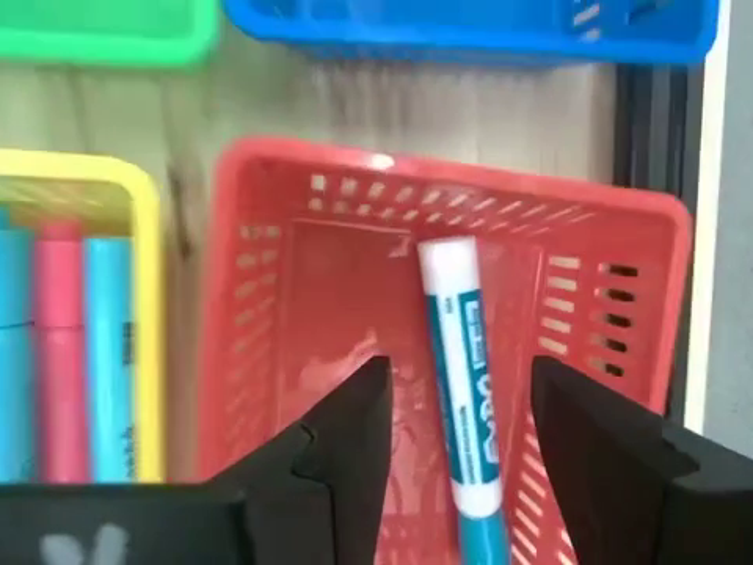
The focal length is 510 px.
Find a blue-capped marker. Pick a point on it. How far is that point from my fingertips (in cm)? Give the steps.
Where the fingertips would meet: at (461, 372), depth: about 10.9 cm
Blue-capped marker: at (461, 391), depth: about 15.6 cm
Ahead = object depth - fingertip depth = 15.6 - 10.9 = 4.7 cm
Right of the fingertips: about 0.5 cm
Down from the fingertips: about 1.4 cm
Straight-line distance = sqrt(ahead^2 + right^2 + down^2) = sqrt(4.7^2 + 0.5^2 + 1.4^2) = 4.9 cm
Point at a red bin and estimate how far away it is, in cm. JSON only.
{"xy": [286, 236], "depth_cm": 15.5}
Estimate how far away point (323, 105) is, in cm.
15.9
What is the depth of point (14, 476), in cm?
12.6
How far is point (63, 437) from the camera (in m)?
0.134
